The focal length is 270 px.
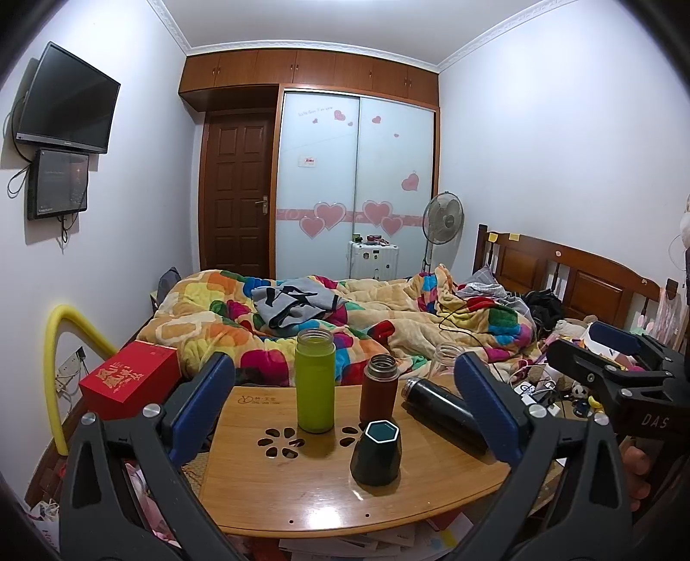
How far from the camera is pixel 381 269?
2079mm

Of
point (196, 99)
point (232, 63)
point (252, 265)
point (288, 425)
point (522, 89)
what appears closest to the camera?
point (288, 425)

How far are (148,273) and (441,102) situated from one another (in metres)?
3.176

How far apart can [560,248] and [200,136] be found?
11.392 feet

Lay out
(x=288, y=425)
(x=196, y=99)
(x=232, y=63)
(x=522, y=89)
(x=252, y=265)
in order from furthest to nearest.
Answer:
1. (x=252, y=265)
2. (x=196, y=99)
3. (x=232, y=63)
4. (x=522, y=89)
5. (x=288, y=425)

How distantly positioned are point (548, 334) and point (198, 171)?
11.185ft

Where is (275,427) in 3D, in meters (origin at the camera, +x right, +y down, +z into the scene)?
(-0.124, 0.262, 0.402)

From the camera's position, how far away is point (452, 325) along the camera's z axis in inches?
40.07

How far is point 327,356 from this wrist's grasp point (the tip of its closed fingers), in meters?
0.253

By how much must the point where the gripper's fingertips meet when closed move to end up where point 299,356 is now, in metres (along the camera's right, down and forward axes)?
(-0.068, 0.078, 0.240)

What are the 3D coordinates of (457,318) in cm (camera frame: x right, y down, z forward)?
(45.8, 16.4, 101.5)

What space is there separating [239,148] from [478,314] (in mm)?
2862

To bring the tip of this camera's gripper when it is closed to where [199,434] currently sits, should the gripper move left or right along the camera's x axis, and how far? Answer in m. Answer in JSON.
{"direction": "left", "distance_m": 0.056}

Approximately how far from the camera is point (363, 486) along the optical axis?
293 millimetres

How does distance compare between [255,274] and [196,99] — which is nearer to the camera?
[196,99]

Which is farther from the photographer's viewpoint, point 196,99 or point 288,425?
point 196,99

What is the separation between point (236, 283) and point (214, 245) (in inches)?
76.03

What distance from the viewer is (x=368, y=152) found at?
226.1 centimetres

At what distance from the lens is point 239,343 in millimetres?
694

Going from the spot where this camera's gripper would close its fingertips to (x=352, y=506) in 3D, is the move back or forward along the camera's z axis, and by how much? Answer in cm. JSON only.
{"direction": "forward", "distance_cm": 12.5}

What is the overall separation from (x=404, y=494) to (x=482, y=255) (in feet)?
6.005

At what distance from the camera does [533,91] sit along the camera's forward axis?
1.032 meters

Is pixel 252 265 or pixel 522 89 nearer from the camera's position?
pixel 522 89

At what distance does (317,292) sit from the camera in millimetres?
1094

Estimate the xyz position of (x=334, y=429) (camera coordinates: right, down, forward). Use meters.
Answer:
(-0.021, 0.265, 0.413)

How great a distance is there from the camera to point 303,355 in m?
0.366

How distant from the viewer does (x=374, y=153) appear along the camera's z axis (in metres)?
2.272
